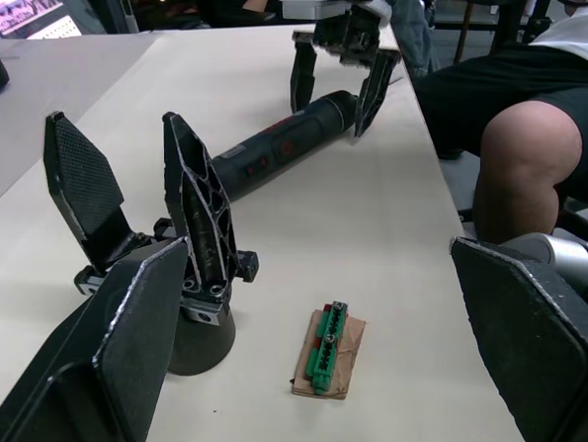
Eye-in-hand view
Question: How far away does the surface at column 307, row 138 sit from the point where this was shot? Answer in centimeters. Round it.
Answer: The camera is 35 cm from the surface at column 307, row 138.

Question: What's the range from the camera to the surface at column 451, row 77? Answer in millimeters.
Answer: 919 mm.

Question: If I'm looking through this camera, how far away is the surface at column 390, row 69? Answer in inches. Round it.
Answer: I'd estimate 14 in.

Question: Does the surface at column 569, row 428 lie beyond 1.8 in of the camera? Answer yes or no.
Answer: Yes

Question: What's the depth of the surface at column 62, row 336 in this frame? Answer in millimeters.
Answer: Roughly 60 mm from the viewpoint.

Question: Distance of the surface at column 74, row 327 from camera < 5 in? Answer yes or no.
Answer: Yes

